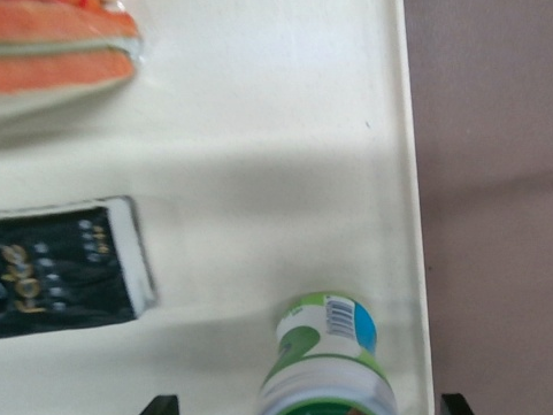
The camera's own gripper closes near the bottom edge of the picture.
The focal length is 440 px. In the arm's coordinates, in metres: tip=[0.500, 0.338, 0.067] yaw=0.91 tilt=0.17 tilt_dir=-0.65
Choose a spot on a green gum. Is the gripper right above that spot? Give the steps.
Green gum: pixel (327, 412)
Where the gripper would land: (314, 398)
Error right in the image ≈ 0.005 m
Error up in the image ≈ 0.001 m
Image right, in the arm's axes = (cos(yaw), sin(yaw)) = (cos(0.91), sin(0.91)) = (0.614, 0.790)
Image up, in the arm's axes = (-sin(yaw), cos(yaw)) = (-0.790, 0.614)
Move = error right × image right + error up × image up = 0.005 × (0.614, 0.790) + 0.001 × (-0.790, 0.614) = (0.002, 0.005) m
Target = tip + move = (0.500, 0.338) + (0.002, 0.005) = (0.502, 0.343) m
Distance to move = √(0.002² + 0.005²) = 0.005 m
Lined up (within 0.02 m)? 0.005 < 0.02, so yes
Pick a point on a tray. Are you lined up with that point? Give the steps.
Tray: pixel (258, 143)
Where the gripper would land: (314, 398)
Error right in the image ≈ -0.026 m
Error up in the image ≈ 0.084 m
Image right, in the arm's axes = (cos(yaw), sin(yaw)) = (cos(0.91), sin(0.91)) = (0.614, 0.790)
Image up, in the arm's axes = (-sin(yaw), cos(yaw)) = (-0.790, 0.614)
Move = error right × image right + error up × image up = -0.026 × (0.614, 0.790) + 0.084 × (-0.790, 0.614) = (-0.082, 0.031) m
Target = tip + move = (0.500, 0.338) + (-0.082, 0.031) = (0.418, 0.369) m
Distance to move = √((-0.082)² + 0.031²) = 0.088 m
Lined up (within 0.02 m)? 0.088 ≥ 0.02, so no
